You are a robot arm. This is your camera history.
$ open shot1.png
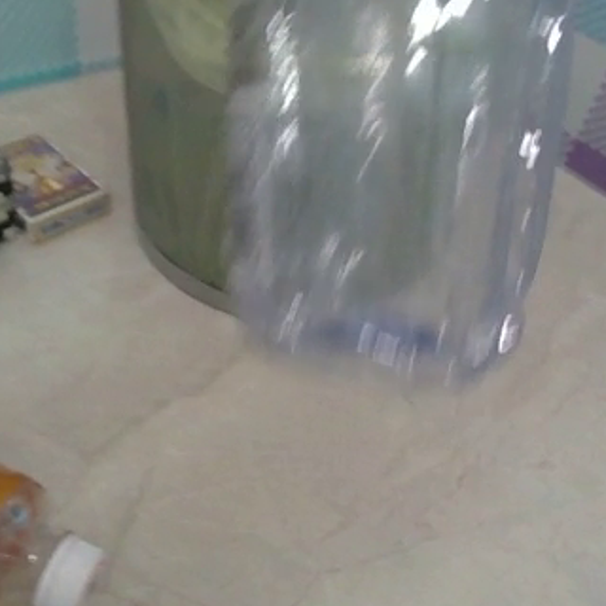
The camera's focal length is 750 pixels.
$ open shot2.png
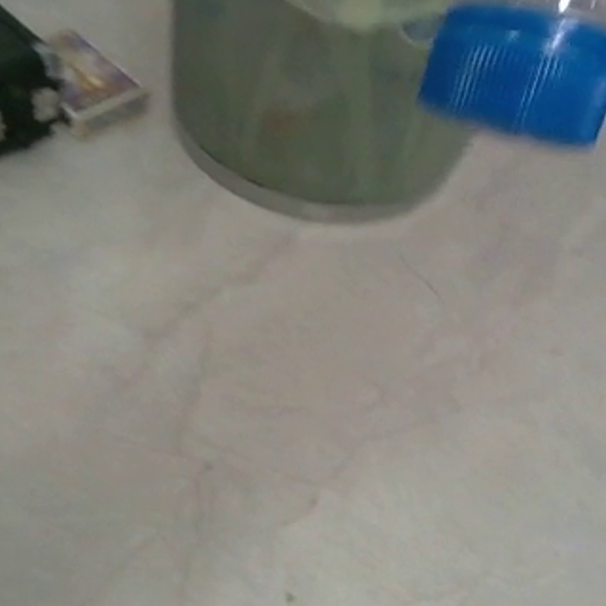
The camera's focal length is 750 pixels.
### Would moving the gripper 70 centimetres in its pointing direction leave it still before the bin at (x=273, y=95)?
No.

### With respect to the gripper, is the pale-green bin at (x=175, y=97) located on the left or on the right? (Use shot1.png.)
left

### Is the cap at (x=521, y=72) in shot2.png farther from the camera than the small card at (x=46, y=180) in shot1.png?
No.

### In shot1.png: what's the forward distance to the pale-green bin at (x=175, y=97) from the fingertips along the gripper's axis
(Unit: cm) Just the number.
30.1

